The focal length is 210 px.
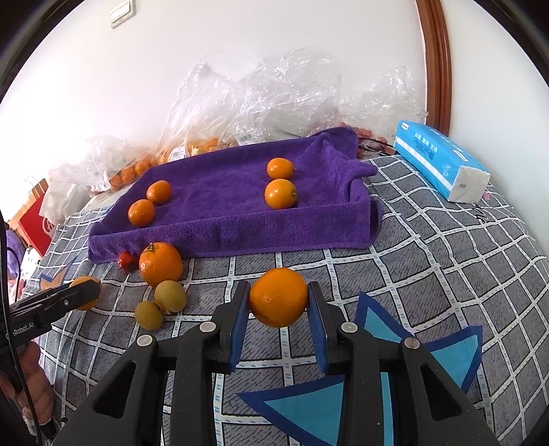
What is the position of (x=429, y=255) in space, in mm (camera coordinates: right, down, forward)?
(124, 18, 141)

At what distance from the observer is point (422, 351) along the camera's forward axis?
0.182 feet

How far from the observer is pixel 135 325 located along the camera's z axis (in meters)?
0.141

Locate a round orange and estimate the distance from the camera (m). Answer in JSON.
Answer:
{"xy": [278, 298], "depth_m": 0.098}

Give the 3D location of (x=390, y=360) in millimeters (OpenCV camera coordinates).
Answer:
(42, 47, 60)

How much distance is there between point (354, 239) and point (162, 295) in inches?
6.49

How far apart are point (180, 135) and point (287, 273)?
43.1 cm

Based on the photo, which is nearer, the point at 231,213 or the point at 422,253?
the point at 422,253

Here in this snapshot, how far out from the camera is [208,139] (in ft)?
1.304

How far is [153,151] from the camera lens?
457 millimetres

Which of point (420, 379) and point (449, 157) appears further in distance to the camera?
point (449, 157)

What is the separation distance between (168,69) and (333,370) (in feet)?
1.999

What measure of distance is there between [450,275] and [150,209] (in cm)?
34.4

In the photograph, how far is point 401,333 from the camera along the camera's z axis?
0.113m

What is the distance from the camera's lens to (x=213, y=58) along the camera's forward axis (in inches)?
13.61

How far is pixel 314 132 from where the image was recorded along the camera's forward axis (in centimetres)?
35.2

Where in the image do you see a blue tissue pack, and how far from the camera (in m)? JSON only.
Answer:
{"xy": [443, 161], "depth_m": 0.195}

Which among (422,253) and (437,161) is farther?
(437,161)

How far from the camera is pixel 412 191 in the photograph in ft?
0.721
